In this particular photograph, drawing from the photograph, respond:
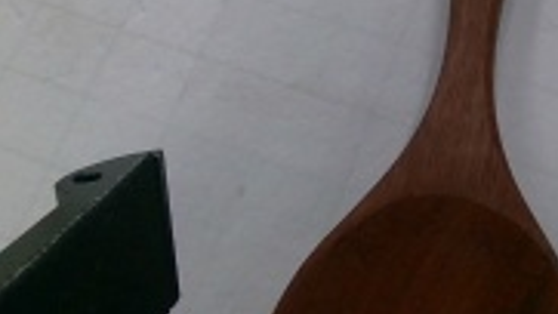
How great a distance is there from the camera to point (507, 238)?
0.135 m

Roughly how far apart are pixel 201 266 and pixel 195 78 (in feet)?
0.156

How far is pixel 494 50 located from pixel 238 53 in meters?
0.065

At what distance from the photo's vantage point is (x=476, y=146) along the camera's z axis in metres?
0.142

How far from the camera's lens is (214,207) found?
16.5 centimetres

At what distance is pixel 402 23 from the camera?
0.552 feet

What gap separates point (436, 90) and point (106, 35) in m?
0.089

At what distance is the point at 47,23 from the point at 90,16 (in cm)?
1.2

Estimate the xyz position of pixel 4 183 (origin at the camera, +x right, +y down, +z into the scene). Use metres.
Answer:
(-0.066, 0.006, 0.179)

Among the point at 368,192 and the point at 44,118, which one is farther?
the point at 44,118

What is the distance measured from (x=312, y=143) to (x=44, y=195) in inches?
2.62

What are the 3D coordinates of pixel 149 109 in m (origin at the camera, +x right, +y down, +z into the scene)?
(-0.031, -0.012, 0.176)

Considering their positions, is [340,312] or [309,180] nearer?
[340,312]

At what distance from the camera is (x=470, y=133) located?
0.468 ft

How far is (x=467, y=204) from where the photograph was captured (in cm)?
13.9

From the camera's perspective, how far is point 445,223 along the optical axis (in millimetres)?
140

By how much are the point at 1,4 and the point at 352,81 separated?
9.8cm

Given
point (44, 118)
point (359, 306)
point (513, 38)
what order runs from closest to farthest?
point (359, 306), point (513, 38), point (44, 118)

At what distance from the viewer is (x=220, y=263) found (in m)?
0.161

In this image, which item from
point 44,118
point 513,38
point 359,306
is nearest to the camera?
point 359,306

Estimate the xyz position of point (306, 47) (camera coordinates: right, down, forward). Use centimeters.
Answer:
(0.8, -2.8, 17.2)

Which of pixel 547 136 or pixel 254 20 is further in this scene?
pixel 254 20

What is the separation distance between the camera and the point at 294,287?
0.471 ft
